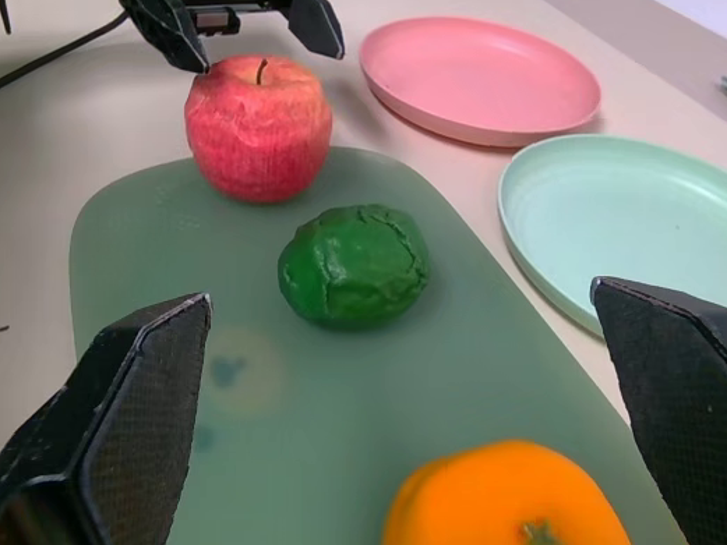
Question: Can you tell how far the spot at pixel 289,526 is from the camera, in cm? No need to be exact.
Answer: 20 cm.

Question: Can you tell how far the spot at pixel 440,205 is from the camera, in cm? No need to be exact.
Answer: 34 cm.

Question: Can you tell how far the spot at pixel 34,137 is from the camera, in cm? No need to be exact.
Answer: 33 cm.

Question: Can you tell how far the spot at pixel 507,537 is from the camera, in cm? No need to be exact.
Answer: 15 cm.

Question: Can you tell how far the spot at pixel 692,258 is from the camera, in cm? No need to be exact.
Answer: 33 cm.

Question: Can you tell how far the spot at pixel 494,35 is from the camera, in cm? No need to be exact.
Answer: 50 cm.

